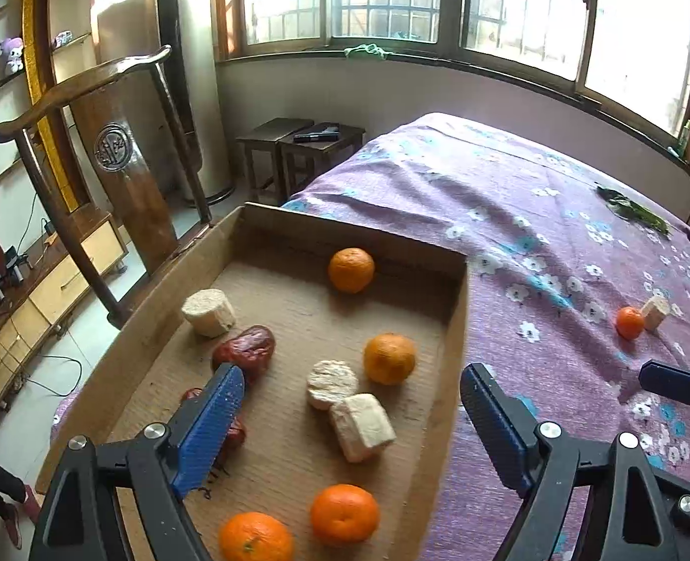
distance from camera to the point at 584,307 (mm) ... 239
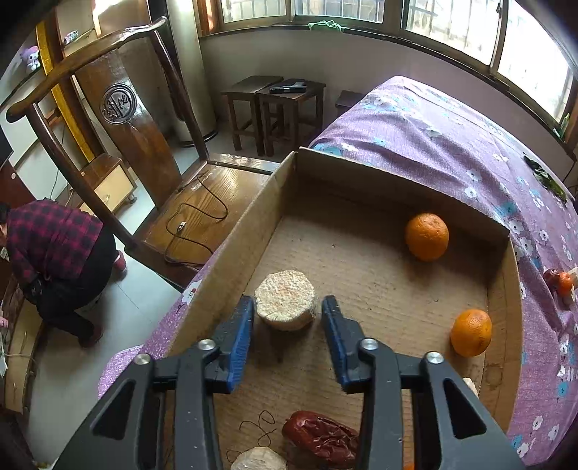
distance from camera to the point at 430,330 (mm) ... 121
